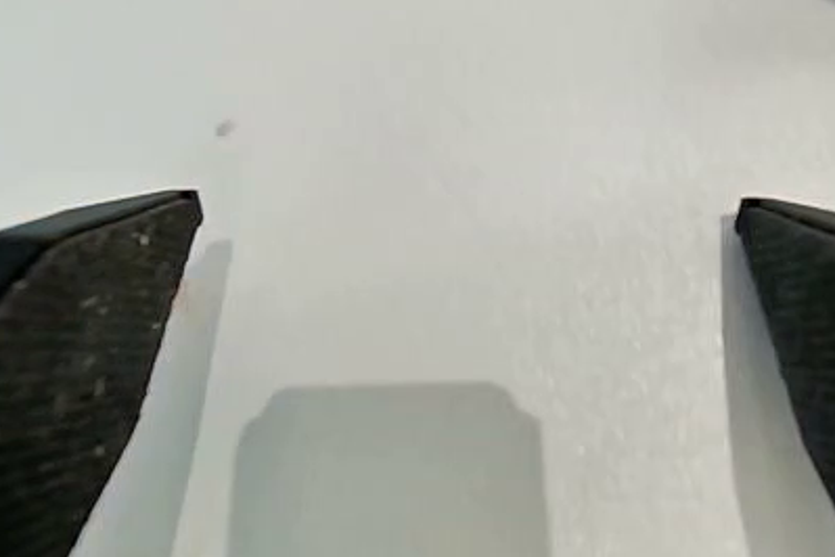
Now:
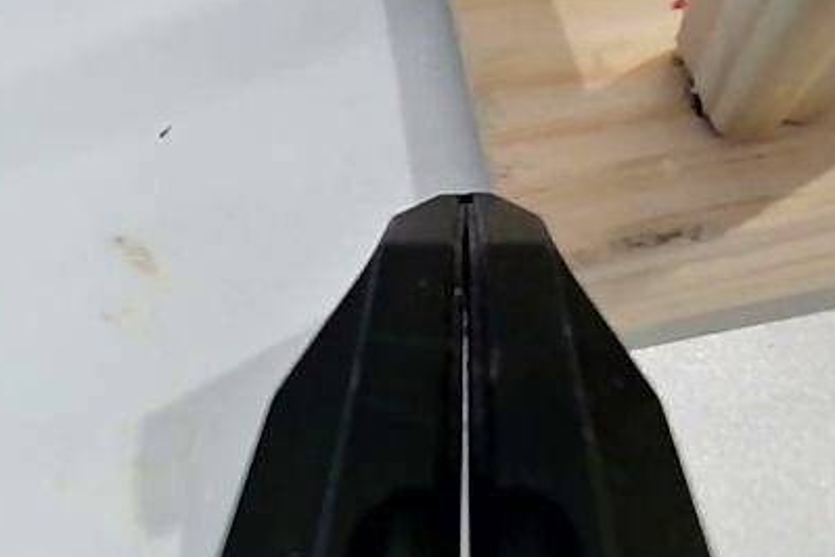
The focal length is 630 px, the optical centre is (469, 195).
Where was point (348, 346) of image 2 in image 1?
on the gripper
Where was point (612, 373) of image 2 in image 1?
on the gripper
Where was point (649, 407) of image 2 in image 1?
on the gripper
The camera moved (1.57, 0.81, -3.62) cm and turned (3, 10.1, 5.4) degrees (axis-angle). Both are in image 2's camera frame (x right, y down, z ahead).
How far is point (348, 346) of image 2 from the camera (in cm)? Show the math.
In image 1: it moves with the camera, so can't triangulate
Estimated depth ≈ 6.5 cm
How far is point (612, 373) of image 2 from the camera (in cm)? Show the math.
In image 1: it moves with the camera, so can't triangulate
Estimated depth ≈ 6.3 cm
